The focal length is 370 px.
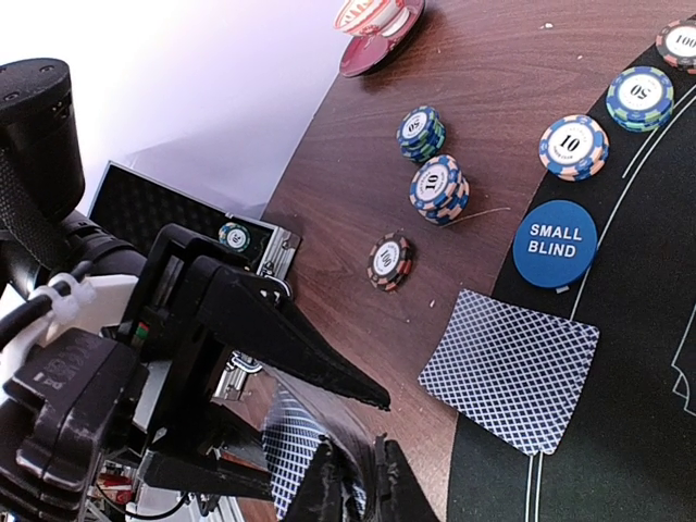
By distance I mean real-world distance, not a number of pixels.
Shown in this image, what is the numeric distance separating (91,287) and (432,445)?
0.186 m

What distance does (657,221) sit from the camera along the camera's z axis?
0.132m

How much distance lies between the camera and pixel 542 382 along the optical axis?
0.504 ft

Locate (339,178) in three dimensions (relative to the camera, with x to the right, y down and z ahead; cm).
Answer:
(-1.4, -8.4, 38.6)

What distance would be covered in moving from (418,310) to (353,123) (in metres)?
0.260

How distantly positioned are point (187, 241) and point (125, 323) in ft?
0.126

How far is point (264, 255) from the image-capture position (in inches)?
15.06

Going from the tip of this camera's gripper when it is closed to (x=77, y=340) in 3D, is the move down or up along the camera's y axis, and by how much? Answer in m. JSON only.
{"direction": "up", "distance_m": 0.034}

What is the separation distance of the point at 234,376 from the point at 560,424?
13.27 inches

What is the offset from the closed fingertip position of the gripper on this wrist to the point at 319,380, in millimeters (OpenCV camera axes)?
(-13, -12, 31)

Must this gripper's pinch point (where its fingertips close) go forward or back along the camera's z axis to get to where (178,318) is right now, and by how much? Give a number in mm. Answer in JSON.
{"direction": "forward", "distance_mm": 23}

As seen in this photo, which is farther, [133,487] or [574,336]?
[133,487]

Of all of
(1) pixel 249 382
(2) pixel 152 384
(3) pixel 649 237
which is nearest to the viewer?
(2) pixel 152 384

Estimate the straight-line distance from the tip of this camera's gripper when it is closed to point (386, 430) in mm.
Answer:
141

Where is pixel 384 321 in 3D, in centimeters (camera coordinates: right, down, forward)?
(2.2, 4.5, 25.8)

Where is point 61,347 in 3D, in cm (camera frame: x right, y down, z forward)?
(-6.6, 2.0, 6.4)

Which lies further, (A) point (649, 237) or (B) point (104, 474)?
(B) point (104, 474)

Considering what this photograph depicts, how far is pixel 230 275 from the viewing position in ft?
0.381

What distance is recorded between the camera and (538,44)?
22.7cm

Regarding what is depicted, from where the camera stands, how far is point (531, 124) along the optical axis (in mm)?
214

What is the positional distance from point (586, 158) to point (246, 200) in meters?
0.509

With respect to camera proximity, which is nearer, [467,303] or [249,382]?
[467,303]

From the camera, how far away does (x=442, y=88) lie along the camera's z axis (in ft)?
0.993

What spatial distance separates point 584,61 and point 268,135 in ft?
1.565

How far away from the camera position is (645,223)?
0.137 meters

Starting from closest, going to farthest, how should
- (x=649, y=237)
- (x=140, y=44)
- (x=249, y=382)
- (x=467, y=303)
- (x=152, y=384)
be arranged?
(x=152, y=384)
(x=649, y=237)
(x=467, y=303)
(x=249, y=382)
(x=140, y=44)

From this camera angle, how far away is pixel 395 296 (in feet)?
0.854
